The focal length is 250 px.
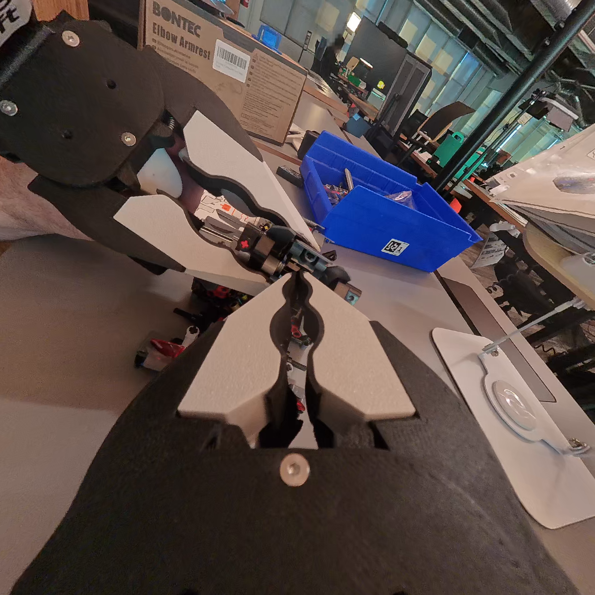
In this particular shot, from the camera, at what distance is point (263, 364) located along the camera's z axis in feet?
0.252

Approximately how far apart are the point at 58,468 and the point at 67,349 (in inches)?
2.80

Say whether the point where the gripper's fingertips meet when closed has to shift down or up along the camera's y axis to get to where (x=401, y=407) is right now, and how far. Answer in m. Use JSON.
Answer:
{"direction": "down", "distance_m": 0.044}

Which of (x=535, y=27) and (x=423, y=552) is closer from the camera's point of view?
(x=423, y=552)

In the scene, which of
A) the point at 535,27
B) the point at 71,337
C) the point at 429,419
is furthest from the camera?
the point at 535,27

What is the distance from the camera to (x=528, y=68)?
28.08 inches

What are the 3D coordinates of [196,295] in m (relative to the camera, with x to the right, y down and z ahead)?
(-0.094, -0.002, 0.233)

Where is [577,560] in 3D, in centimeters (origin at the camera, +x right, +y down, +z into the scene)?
(25.6, 24.0, 22.8)

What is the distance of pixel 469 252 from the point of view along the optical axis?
11.781 feet

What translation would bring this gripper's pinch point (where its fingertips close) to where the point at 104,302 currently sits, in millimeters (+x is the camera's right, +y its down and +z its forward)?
(-153, 19, 44)

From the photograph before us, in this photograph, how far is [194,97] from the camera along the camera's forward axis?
0.129 metres

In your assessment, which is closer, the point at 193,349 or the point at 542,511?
the point at 193,349

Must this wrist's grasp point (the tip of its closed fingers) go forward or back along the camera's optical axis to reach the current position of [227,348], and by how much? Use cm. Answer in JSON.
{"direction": "back", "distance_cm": 7.1}

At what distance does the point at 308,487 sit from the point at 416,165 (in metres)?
3.111

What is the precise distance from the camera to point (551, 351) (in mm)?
2215

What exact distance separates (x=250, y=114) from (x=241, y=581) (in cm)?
65.4

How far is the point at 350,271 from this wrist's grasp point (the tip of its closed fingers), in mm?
248

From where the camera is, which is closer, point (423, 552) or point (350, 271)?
point (423, 552)

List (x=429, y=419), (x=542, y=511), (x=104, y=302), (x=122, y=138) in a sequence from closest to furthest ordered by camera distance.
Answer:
(x=429, y=419), (x=122, y=138), (x=104, y=302), (x=542, y=511)

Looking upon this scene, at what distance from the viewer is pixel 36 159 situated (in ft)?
0.354

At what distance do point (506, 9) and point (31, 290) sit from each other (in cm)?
806.9

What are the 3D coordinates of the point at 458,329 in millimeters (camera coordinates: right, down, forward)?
(264, 53, 410)

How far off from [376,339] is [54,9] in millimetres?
627

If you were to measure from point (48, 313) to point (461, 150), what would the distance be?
113.8 centimetres

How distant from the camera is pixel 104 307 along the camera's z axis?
0.194m

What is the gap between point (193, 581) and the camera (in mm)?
37

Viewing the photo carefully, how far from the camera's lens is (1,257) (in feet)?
0.608
